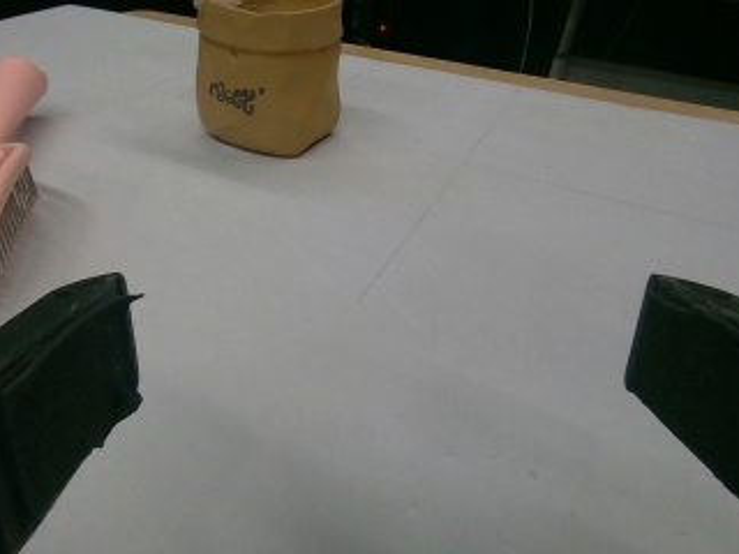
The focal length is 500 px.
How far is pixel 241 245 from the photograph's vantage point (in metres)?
0.218

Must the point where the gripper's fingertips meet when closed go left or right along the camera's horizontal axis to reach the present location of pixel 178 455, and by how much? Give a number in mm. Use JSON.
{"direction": "left", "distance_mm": 57}

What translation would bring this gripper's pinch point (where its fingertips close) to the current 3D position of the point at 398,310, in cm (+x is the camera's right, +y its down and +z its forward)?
(0.9, 0.6, 8.0)

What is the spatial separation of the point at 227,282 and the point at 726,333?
0.165 metres

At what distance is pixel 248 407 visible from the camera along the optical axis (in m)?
0.155

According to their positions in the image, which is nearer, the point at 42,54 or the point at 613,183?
the point at 613,183

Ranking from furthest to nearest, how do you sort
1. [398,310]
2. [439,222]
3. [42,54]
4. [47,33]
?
[47,33] → [42,54] → [439,222] → [398,310]

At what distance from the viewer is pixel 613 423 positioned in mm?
160

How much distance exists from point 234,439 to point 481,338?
0.304 ft

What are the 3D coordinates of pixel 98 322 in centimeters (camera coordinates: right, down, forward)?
(-4.0, 0.7, 7.1)

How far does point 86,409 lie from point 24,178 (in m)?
0.197

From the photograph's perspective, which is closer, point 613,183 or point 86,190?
point 86,190

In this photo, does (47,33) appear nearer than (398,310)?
No

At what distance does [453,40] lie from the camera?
160.4cm

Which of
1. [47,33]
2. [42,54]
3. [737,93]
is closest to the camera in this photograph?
[42,54]

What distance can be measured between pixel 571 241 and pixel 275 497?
17.3cm

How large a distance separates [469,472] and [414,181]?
0.166 metres

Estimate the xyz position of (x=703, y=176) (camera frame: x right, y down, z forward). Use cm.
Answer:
(18.8, -5.7, 29.4)

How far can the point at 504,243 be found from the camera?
23.1cm

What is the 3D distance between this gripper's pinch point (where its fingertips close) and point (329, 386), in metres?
0.060

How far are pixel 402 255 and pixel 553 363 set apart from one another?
7.5 centimetres

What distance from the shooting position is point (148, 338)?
17.3 centimetres

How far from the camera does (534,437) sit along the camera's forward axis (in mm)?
154

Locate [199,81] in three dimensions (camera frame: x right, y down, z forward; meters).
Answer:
(-0.096, -0.110, 0.277)

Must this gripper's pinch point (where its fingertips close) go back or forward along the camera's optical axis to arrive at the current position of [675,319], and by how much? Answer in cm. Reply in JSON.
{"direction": "back", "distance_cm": 3.1}

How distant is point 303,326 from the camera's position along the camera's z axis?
18.3cm

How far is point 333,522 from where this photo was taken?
0.130m
